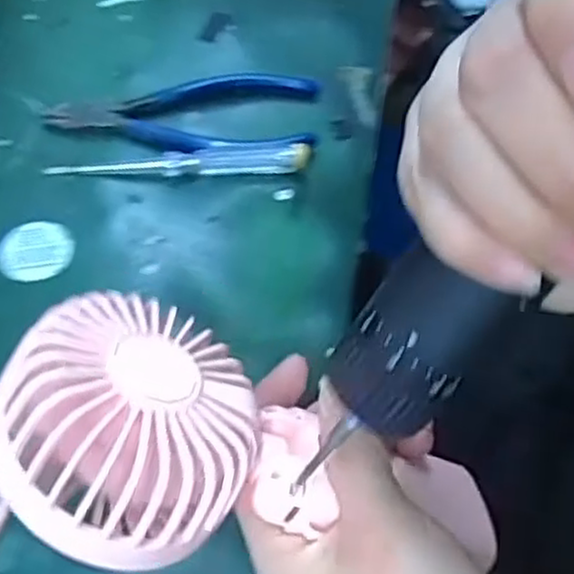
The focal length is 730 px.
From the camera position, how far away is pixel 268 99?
1.349ft

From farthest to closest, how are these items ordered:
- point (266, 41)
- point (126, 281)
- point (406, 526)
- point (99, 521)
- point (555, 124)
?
point (266, 41)
point (126, 281)
point (406, 526)
point (99, 521)
point (555, 124)

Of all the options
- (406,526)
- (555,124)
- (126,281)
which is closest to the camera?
(555,124)

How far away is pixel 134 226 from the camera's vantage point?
381 mm

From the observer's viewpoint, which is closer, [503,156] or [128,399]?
[503,156]

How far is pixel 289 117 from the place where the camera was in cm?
41.4

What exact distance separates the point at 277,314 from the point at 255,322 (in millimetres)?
12

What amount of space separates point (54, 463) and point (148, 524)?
0.033 meters

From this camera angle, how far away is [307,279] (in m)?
0.379

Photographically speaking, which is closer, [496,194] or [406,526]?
[496,194]

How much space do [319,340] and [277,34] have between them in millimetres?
200

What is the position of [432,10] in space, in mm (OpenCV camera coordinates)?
(165, -316, 815)

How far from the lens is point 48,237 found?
37.4 cm

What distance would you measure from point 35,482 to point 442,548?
5.09 inches

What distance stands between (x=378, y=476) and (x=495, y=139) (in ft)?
0.434

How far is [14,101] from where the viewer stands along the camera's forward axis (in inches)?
15.43

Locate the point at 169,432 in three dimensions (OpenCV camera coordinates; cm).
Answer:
(-3.7, 4.4, 23.3)

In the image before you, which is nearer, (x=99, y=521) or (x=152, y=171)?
(x=99, y=521)

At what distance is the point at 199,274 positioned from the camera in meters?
0.374

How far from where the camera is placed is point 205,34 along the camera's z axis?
1.419 ft

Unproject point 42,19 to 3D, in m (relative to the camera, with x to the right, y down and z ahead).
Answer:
(-0.153, -0.166, 0.424)

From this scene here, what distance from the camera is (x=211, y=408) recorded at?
9.69 inches

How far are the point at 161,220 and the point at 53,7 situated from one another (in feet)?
0.549
